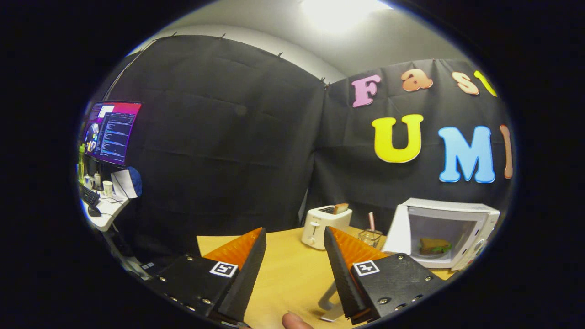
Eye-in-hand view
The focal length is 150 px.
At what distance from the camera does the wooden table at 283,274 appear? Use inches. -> 12.3 in
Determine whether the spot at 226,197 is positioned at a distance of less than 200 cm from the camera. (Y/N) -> Y
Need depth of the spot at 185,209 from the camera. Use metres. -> 0.636 m
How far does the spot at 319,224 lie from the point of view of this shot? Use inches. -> 18.6 in
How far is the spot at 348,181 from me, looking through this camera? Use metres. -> 0.851 m
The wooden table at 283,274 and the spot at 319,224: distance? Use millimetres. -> 228 mm
